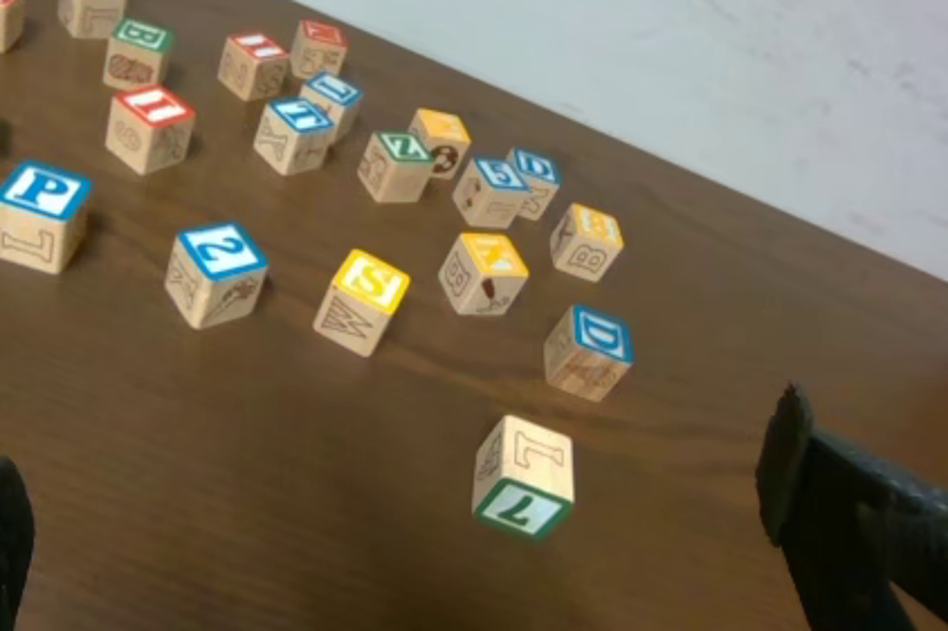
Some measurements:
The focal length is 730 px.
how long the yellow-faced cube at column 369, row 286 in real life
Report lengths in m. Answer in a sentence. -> End to end, the yellow-faced cube at column 369, row 286 spans about 0.04 meters.
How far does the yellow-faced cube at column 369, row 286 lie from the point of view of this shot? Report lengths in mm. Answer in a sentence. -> From where the picture was taken, the yellow-faced cube at column 369, row 286 is about 319 millimeters away.
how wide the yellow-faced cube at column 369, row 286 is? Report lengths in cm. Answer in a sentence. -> A gripper closing on the yellow-faced cube at column 369, row 286 needs an opening of about 3 centimeters.
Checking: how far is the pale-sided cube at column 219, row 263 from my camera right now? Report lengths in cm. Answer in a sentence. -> From the lens, the pale-sided cube at column 219, row 263 is about 30 centimeters away.
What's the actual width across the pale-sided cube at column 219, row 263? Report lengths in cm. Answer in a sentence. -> To grasp the pale-sided cube at column 219, row 263, the gripper must open about 5 centimeters.
